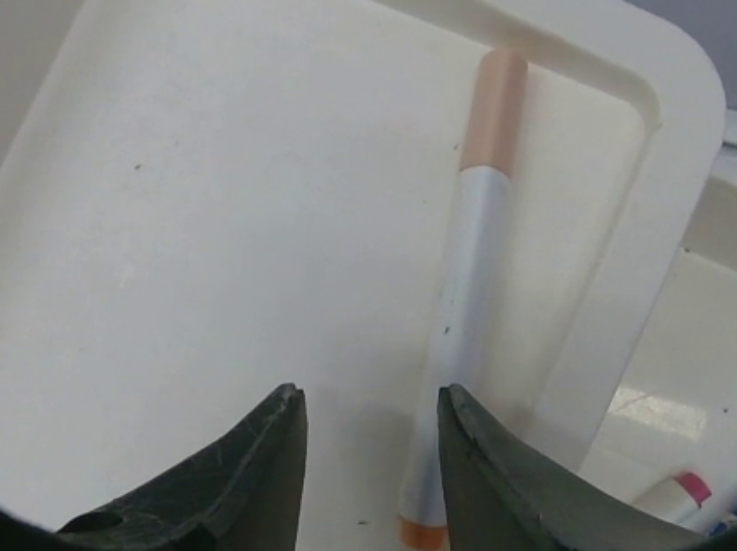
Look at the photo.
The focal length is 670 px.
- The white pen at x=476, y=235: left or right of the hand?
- Right
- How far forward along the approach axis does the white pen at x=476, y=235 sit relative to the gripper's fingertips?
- 4.1 cm
